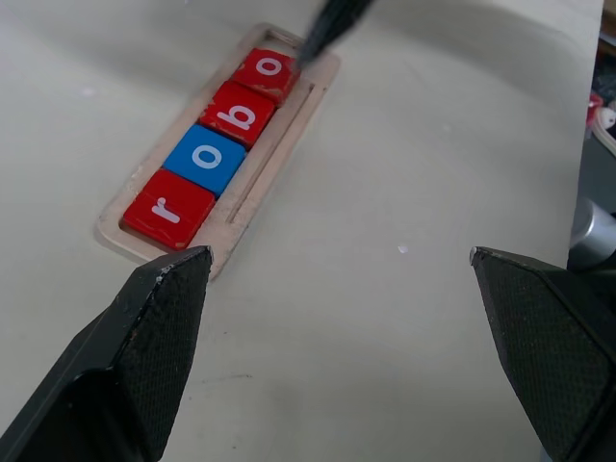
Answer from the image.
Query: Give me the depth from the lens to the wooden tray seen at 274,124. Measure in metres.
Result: Roughly 0.208 m.
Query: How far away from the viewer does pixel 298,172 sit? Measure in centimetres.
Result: Depth: 20.2 cm.
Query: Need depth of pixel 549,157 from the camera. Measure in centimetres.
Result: That's 25.0 cm.
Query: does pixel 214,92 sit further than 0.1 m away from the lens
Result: yes
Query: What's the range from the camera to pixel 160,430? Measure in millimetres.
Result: About 68 mm from the camera.
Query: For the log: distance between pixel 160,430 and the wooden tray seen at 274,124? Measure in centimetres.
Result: Estimated: 16.9 cm.
